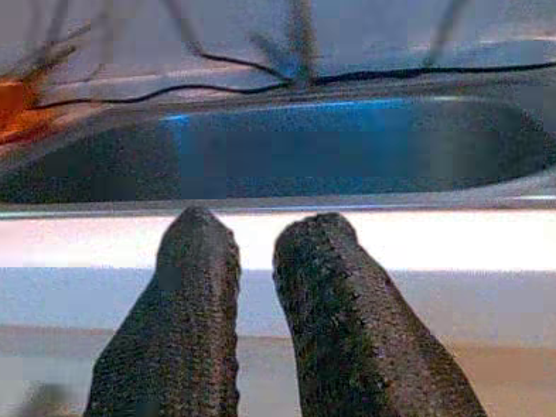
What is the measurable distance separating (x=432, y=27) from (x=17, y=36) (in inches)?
21.95

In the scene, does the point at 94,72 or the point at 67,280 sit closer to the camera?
the point at 67,280

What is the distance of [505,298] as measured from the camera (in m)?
0.215

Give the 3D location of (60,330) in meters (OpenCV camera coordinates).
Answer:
(-0.107, 0.060, 0.272)

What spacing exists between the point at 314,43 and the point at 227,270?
0.675 meters

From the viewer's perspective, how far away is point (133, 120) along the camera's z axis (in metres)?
0.664

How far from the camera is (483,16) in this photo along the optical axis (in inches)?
26.54

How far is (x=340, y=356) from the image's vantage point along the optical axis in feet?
0.233

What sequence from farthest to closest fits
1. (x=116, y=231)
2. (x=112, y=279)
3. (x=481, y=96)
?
(x=481, y=96)
(x=116, y=231)
(x=112, y=279)

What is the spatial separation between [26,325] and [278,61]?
0.524 m

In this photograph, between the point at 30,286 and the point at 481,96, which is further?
the point at 481,96

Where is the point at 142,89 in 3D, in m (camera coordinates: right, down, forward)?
(-0.189, -0.164, 0.771)

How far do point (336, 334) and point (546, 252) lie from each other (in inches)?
7.15

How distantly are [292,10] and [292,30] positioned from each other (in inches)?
1.32

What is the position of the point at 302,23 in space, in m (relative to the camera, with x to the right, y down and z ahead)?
(0.027, -0.219, 0.673)

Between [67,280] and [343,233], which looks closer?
[343,233]

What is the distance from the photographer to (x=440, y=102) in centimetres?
60.3

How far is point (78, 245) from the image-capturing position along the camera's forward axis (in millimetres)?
289

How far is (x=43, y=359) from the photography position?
28.4 cm

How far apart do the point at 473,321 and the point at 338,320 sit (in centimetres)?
16.1

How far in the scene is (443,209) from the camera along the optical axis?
0.281m

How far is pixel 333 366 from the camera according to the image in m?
0.072

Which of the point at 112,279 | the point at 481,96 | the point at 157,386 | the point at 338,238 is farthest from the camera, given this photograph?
the point at 481,96
